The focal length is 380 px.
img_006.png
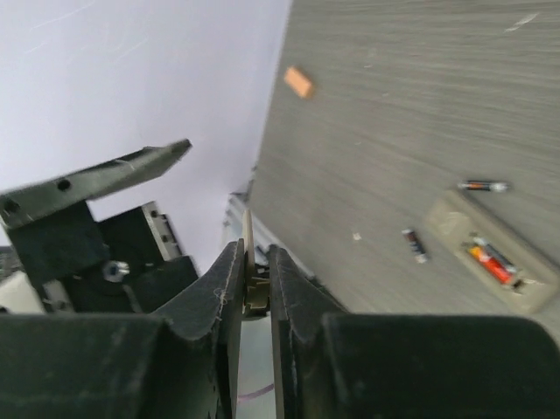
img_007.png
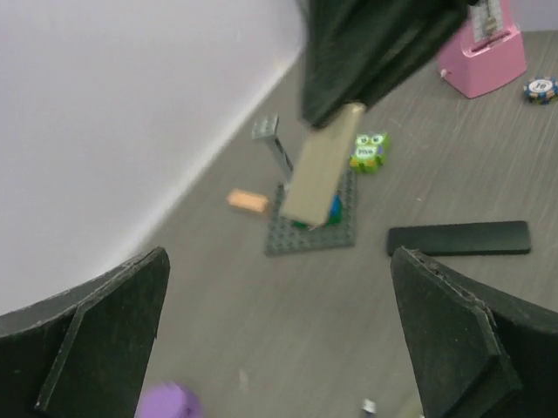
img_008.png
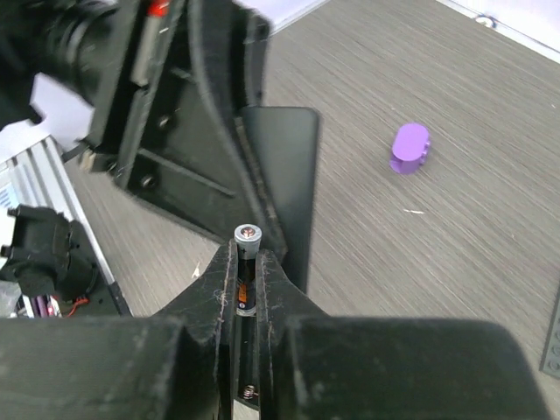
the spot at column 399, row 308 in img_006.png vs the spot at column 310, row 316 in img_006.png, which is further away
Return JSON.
{"result": "spot at column 399, row 308 in img_006.png"}
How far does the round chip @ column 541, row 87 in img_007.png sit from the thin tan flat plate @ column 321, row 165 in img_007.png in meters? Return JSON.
{"result_m": 0.490}
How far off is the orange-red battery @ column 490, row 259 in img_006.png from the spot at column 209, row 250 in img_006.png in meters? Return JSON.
{"result_m": 0.661}
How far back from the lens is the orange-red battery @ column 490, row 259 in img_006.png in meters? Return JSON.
{"result_m": 0.346}
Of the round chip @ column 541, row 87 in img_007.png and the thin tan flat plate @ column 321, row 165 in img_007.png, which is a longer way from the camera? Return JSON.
{"result": "round chip"}
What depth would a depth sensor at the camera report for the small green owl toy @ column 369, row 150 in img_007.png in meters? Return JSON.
{"result_m": 0.549}
